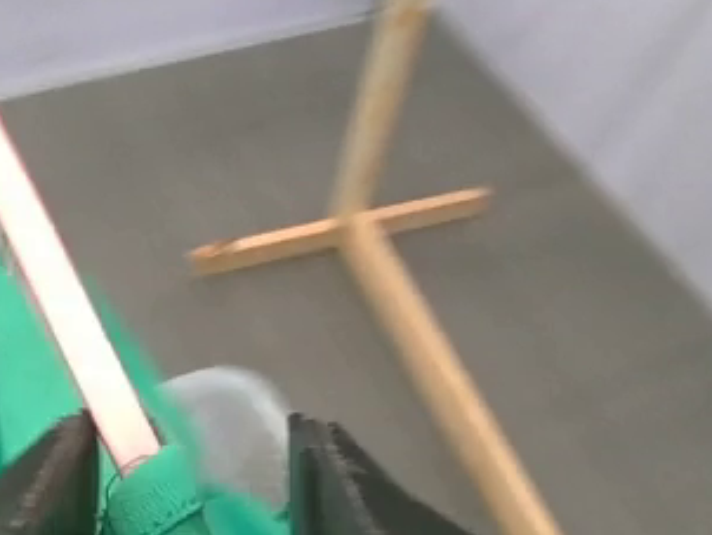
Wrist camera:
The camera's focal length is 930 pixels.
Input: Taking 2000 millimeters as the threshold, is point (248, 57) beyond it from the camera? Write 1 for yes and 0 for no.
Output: 0
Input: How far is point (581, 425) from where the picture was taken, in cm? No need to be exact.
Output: 73 centimeters
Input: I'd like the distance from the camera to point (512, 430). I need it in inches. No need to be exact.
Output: 28 inches
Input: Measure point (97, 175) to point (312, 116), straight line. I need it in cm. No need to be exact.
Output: 22 centimeters
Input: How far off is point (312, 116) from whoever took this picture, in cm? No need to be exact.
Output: 91 centimeters
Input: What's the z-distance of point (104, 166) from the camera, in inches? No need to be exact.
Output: 32 inches
